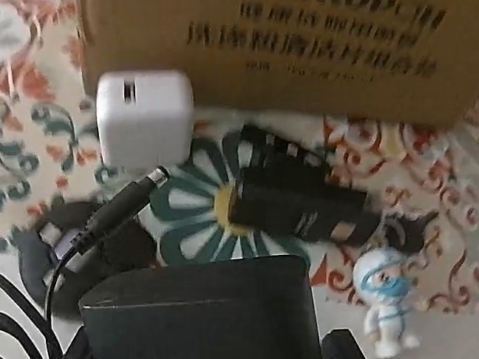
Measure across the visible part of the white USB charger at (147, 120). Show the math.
Actual size ≈ 4.4 cm
Edges: (97, 120), (193, 120)
Size in the image = 193 - 97 = 96 px
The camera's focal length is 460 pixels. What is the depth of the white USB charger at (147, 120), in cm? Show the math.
Distance = focal length × actual size / size in the image = 460 × 4.4 / 96 = 21.1 cm
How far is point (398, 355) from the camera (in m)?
0.21
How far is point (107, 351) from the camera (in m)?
0.10
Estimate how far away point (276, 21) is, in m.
0.19
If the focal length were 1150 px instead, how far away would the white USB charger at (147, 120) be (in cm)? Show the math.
Distance = focal length × actual size / size in the image = 1150 × 4.4 / 96 = 52.7 cm
